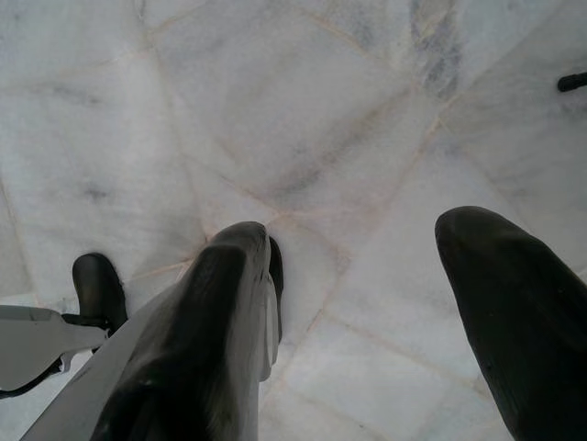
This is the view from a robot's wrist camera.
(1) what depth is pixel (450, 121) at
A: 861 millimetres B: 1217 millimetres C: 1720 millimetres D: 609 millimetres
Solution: D
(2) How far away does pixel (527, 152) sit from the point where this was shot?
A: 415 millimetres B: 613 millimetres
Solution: B
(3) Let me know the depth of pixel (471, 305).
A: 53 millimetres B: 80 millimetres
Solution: B
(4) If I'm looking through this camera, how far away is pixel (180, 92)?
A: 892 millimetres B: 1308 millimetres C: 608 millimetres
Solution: C
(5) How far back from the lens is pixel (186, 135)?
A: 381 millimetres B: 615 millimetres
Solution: B
